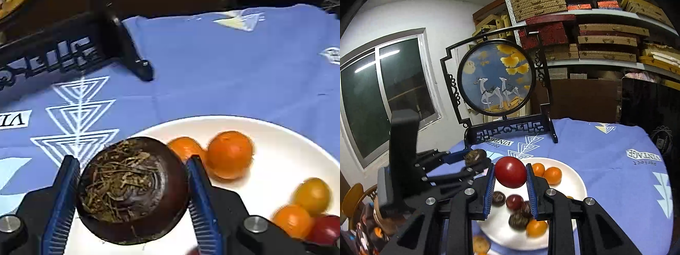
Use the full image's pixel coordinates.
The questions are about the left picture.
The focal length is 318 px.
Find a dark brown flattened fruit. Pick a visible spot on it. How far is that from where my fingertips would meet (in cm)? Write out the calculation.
Where the fingertips would meet: at (130, 168), depth: about 13.1 cm
Dark brown flattened fruit: at (132, 194), depth: about 9.8 cm
Ahead = object depth - fingertip depth = 9.8 - 13.1 = -3.3 cm
Right of the fingertips: about 0.1 cm
Down from the fingertips: about 0.0 cm
Distance = sqrt(ahead^2 + right^2 + down^2) = sqrt((-3.3)^2 + 0.1^2 + 0.0^2) = 3.3 cm
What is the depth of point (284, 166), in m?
0.274
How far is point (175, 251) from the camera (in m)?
0.227
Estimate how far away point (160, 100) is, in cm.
40.6
